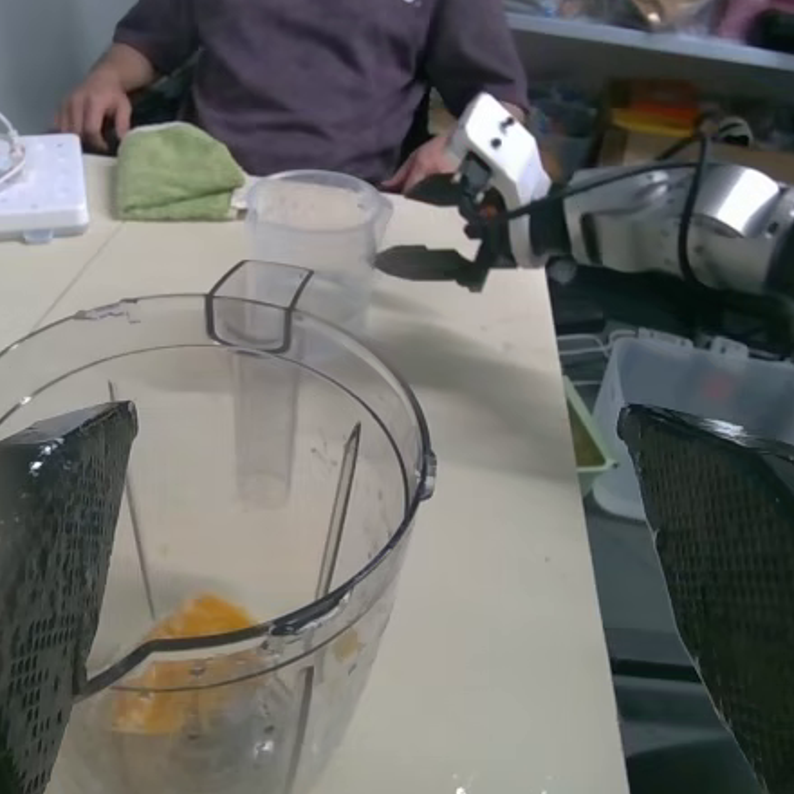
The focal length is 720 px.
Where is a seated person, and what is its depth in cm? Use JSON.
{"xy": [314, 42], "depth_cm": 95.1}
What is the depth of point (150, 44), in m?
1.07
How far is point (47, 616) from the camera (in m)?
0.07
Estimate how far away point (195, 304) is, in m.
0.24
